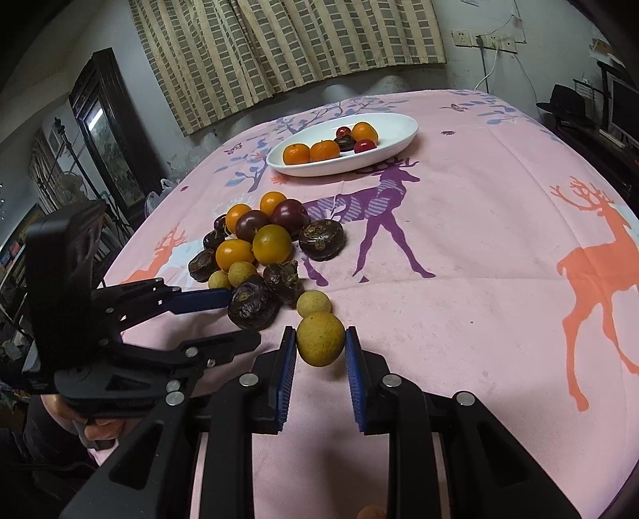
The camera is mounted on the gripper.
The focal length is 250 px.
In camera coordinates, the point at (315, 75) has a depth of 81.3 cm.
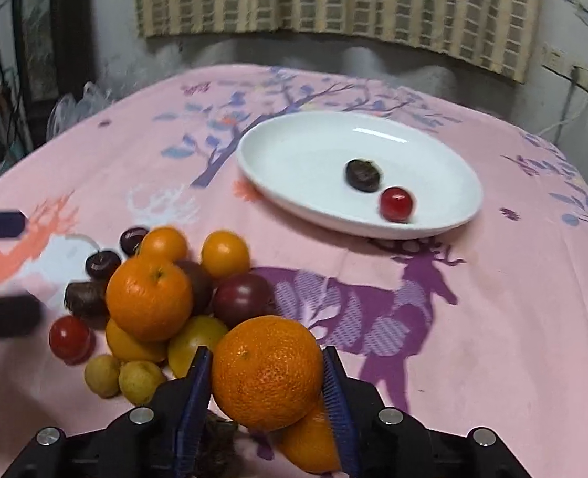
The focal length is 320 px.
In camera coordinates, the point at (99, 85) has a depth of 136.5 cm.
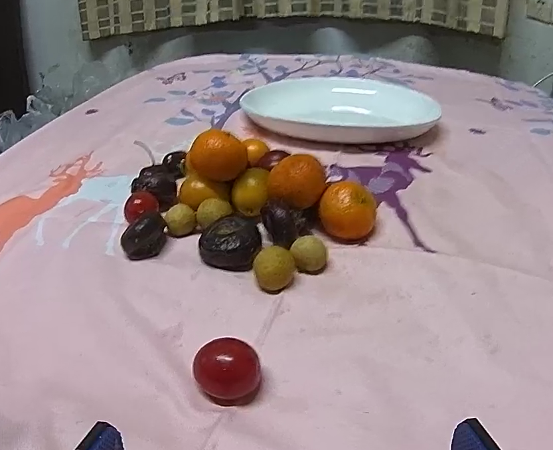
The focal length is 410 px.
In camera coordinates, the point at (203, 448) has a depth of 14.9 cm.
